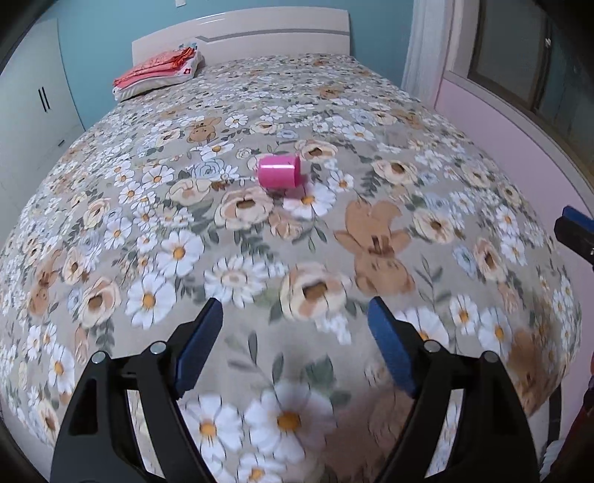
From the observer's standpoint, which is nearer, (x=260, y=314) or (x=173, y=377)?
(x=173, y=377)

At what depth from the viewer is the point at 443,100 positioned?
119.1 centimetres

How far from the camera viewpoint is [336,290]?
240 mm

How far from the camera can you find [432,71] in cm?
107.3

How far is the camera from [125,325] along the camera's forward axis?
0.685 feet

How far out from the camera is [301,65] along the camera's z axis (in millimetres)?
1071

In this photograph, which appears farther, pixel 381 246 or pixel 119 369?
pixel 381 246

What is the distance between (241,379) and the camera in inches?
7.19

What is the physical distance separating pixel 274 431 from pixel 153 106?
1.249 metres

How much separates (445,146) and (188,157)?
62.4cm

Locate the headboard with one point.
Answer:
(241, 35)

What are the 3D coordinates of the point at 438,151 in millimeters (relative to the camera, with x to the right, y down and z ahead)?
(347, -223, 438)

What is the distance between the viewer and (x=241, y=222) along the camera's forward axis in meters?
0.309

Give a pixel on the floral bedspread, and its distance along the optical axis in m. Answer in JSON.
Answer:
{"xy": [334, 123], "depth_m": 0.507}

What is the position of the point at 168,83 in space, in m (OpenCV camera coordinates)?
(-0.815, -1.031, 1.027)

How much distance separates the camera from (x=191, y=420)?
15.4 cm

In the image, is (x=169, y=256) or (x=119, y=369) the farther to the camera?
(x=169, y=256)

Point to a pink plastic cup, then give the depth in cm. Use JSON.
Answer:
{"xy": [278, 175], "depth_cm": 31.7}

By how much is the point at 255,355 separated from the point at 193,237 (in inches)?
7.08

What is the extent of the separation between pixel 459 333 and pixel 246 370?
0.771 feet
